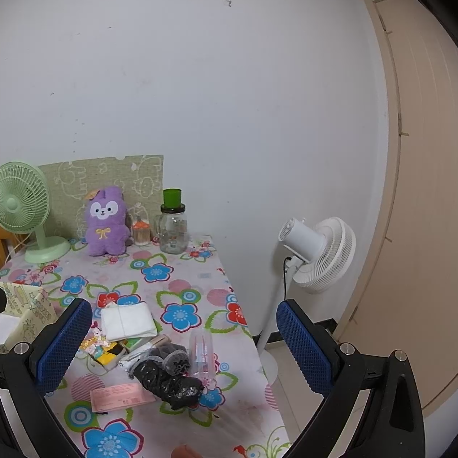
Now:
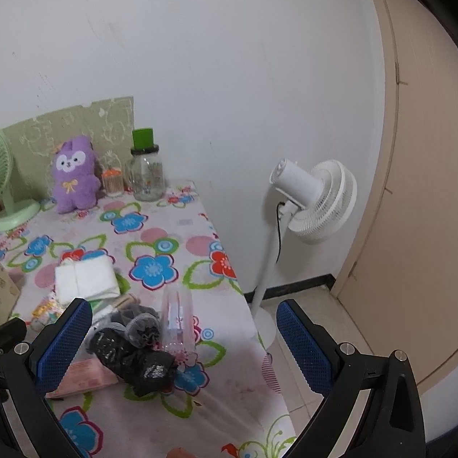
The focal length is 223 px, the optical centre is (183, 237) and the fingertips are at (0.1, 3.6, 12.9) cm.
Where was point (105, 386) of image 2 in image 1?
[145, 403]
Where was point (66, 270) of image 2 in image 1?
[111, 312]
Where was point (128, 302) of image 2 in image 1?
[163, 341]
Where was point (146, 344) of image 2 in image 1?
[179, 372]
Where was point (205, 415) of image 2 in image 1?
[221, 425]
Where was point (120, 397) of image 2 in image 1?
[157, 412]
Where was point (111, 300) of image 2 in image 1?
[149, 338]
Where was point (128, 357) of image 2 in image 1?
[166, 382]
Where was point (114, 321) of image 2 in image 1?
[154, 354]
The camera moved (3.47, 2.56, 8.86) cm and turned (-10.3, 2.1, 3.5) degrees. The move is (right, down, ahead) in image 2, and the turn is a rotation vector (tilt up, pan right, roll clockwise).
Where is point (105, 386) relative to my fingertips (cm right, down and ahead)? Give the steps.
Match in image 1: (145, 403)
Lens distortion: too large to triangulate
Estimated depth ≈ 19.6 cm
Right of the camera ≈ -8.7 cm
Down from the camera ≈ 16.7 cm
From the fingertips = (right, down, depth) − fingertips = (-8.7, 16.7, 19.6) − (0.1, 3.6, 12.9) = (-8.8, 13.1, 6.7) cm
Between the fingers? no
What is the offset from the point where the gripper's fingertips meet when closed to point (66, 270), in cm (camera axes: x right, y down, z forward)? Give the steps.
Match in image 1: (111, 312)
Lens distortion: too large to triangulate
Estimated depth ≈ 28.3 cm
Right of the camera ≈ -16.7 cm
Down from the camera ≈ 4.7 cm
From the fingertips = (right, down, depth) − fingertips = (-16.7, 4.7, 28.3) − (0.1, 3.6, 12.9) = (-16.8, 1.1, 15.4) cm
Between the fingers? no
